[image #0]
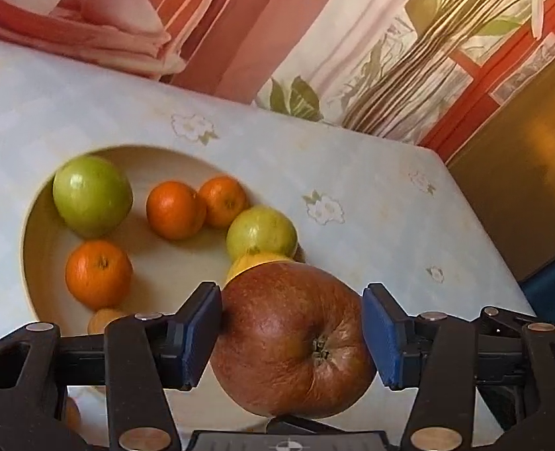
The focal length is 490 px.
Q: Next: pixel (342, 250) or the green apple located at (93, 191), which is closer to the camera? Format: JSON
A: {"value": "green apple located at (93, 191)"}
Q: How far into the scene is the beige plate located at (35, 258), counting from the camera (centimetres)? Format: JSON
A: {"value_cm": 23.9}
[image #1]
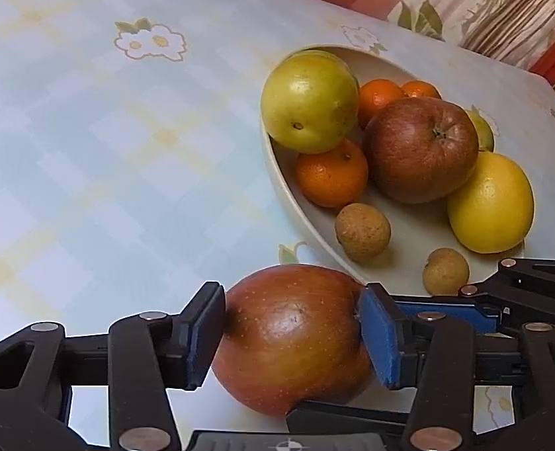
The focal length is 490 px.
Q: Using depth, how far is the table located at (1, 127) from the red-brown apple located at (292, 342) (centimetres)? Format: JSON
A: {"value_cm": 15.8}
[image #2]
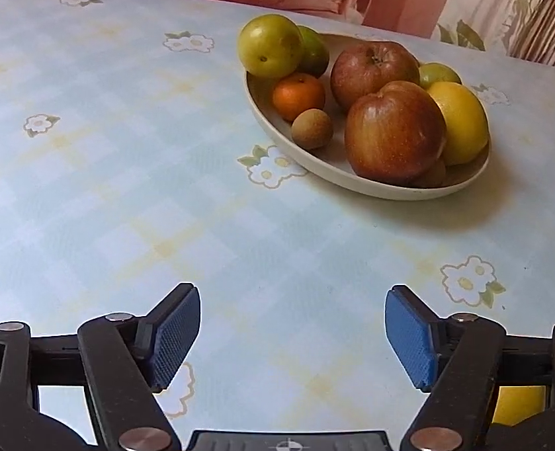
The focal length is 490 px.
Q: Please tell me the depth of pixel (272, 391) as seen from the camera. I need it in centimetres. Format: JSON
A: {"value_cm": 22.2}
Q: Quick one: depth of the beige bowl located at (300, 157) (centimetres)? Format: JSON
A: {"value_cm": 30.1}
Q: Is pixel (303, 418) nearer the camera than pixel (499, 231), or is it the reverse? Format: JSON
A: {"value": "pixel (303, 418)"}
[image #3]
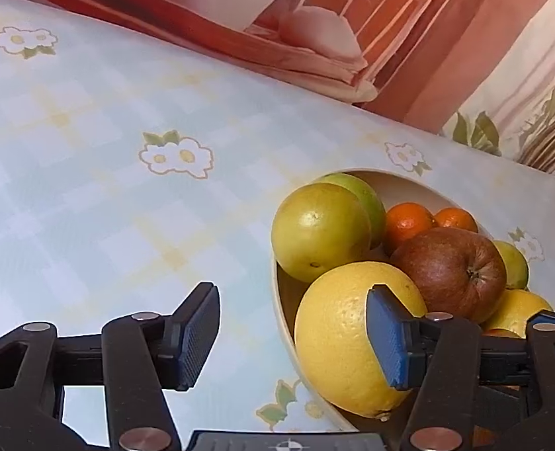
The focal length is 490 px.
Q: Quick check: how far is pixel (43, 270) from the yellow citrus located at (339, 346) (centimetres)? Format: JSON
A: {"value_cm": 13.3}
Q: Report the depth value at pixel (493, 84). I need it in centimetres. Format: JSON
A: {"value_cm": 52.9}
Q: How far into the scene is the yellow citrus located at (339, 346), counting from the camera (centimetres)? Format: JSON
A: {"value_cm": 17.9}
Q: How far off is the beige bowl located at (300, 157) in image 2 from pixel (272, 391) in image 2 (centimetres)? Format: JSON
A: {"value_cm": 14.3}
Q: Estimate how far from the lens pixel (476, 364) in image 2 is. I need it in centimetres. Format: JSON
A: {"value_cm": 8.2}
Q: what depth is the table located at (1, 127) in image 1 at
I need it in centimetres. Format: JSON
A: {"value_cm": 19.5}
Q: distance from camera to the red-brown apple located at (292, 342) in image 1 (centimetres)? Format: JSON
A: {"value_cm": 14.2}
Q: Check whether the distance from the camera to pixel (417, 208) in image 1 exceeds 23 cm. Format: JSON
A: {"value": true}
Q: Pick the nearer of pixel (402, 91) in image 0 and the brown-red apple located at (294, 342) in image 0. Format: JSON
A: {"value": "brown-red apple located at (294, 342) in image 0"}
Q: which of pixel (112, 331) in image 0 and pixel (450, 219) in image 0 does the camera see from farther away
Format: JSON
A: {"value": "pixel (450, 219) in image 0"}
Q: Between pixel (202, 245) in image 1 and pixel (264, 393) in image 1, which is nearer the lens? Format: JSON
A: {"value": "pixel (264, 393) in image 1"}
